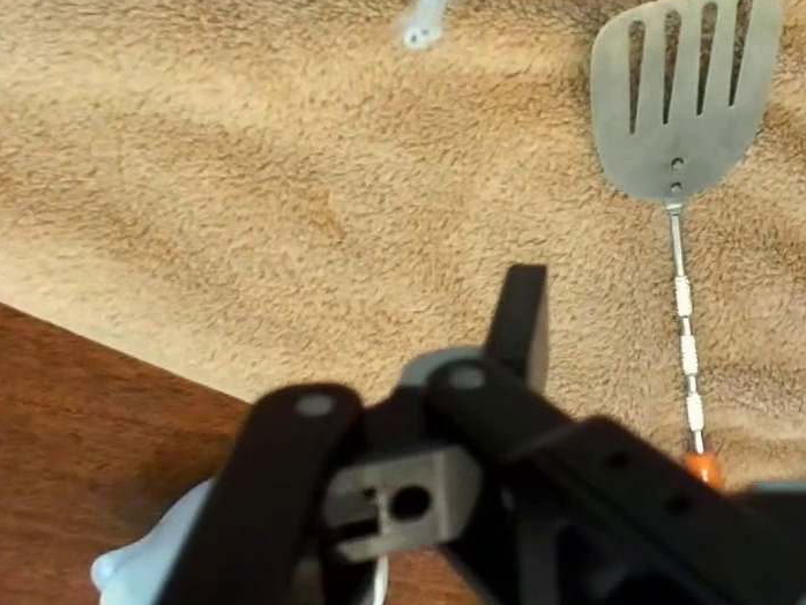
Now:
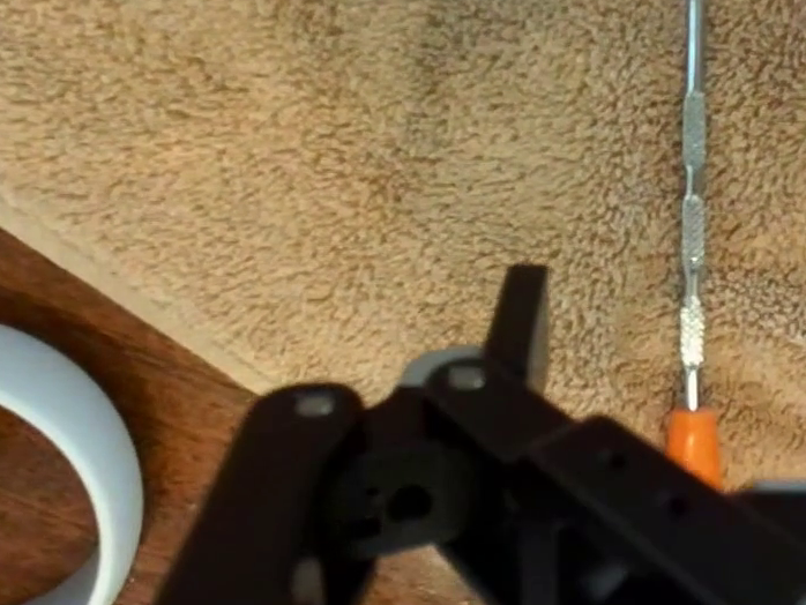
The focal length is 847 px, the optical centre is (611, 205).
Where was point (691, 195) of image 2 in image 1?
[687, 334]
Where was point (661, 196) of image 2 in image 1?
[667, 336]
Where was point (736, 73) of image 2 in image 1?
[705, 258]
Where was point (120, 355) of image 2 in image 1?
hidden
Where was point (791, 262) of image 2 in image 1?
[752, 357]
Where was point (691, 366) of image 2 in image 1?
[696, 429]
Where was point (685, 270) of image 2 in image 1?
[686, 374]
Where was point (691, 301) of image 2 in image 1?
[692, 392]
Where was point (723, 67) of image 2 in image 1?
[696, 256]
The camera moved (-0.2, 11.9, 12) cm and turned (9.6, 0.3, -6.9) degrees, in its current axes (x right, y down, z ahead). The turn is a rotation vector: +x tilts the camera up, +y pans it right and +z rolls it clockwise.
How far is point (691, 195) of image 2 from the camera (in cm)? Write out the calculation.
Same point in image 1: (687, 334)
Lens distortion: small
With the camera's turn undone = (687, 334) rotated by (-9.6, -0.3, 6.9) degrees = (660, 492)
Shift in y = 492 − 195 = 297 px
Pixels from centre = 492 − 205 = 287 px
Depth = (focal length × move down − pixels from centre × move ahead) ÷ shift = (847 × 11.9 − 287 × 12) ÷ 297 = (10079.3 − 3444) ÷ 297 = 6635.3 ÷ 297 = 22.3 cm
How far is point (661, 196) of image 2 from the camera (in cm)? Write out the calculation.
Same point in image 1: (667, 336)
Lens distortion: small
With the camera's turn undone = (667, 336) rotated by (-9.6, -0.3, 6.9) degrees = (639, 492)
Shift in y = 492 − 196 = 296 px
Pixels from centre = 492 − 205 = 287 px
Depth = (focal length × move down − pixels from centre × move ahead) ÷ shift = (847 × 11.9 − 287 × 12) ÷ 296 = (10079.3 − 3444) ÷ 296 = 6635.3 ÷ 296 = 22.4 cm
